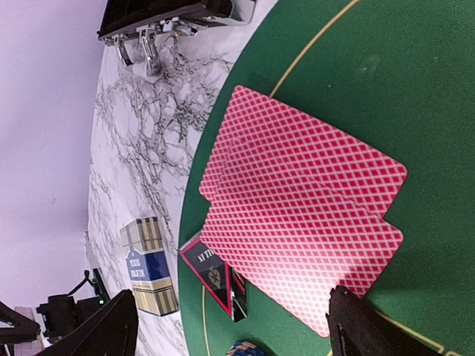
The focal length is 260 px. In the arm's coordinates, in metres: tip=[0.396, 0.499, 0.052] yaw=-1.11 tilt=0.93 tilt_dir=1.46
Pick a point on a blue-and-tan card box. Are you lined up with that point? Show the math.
Blue-and-tan card box: pixel (142, 246)
Where the gripper would land, going straight down: (277, 285)
Error right in the picture ≈ -0.139 m
Error up in the picture ≈ -0.009 m (measured in the arm's xy plane; from this camera angle, the point appears above the landing spot)
Picture right, in the arm's axes = (cos(yaw), sin(yaw)) = (cos(-1.11), sin(-1.11)) = (0.445, -0.896)
Picture up, in the arm's axes = (-sin(yaw), cos(yaw)) = (0.896, 0.445)
Move = error right × picture right + error up × picture up = -0.139 × (0.445, -0.896) + (-0.009) × (0.896, 0.445) = (-0.070, 0.121) m
New position = tip + move = (0.396, 0.499) + (-0.070, 0.121) = (0.326, 0.620) m
Length of the move = √((-0.070)² + 0.121²) = 0.140 m
Lined up (within 0.02 m)? 0.140 ≥ 0.02, so no
